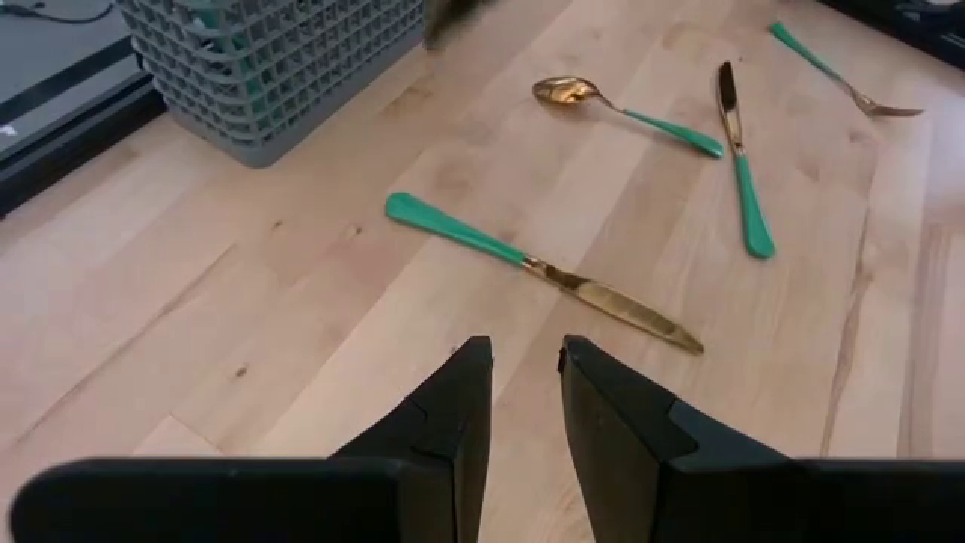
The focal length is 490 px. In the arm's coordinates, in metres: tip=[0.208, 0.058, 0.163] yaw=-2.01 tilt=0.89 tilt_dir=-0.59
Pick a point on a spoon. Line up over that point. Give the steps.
Spoon: at (626, 112)
Going straight down, the gripper lands at: (450, 475)
Error right in the picture ≈ 0.137 m
Error up in the picture ≈ 0.289 m
Picture right, in the arm's axes = (cos(yaw), sin(yaw)) = (cos(-2.01), sin(-2.01)) = (-0.425, -0.905)
Picture up, in the arm's axes = (-sin(yaw), cos(yaw)) = (0.905, -0.425)
Move = error right × picture right + error up × picture up = 0.137 × (-0.425, -0.905) + 0.289 × (0.905, -0.425) = (0.203, -0.247) m
Goal = tip + move = (0.208, 0.058) + (0.203, -0.247) = (0.411, -0.189) m
Distance to move = √(0.203² + (-0.247)²) = 0.320 m
Lined up before moving (within 0.02 m)? 0.320 ≥ 0.02, so no
